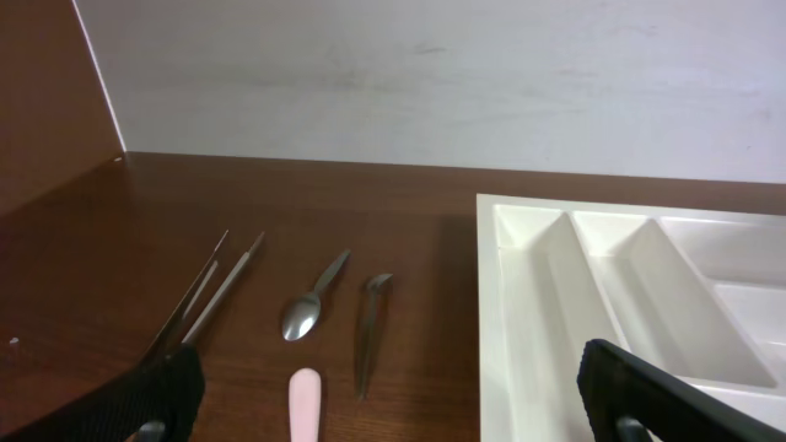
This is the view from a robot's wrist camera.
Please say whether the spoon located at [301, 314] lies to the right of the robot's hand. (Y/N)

N

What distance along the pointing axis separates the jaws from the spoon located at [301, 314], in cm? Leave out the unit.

19.6

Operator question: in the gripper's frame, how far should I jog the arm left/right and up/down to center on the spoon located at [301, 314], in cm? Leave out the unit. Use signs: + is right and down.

-7.8, 14.6

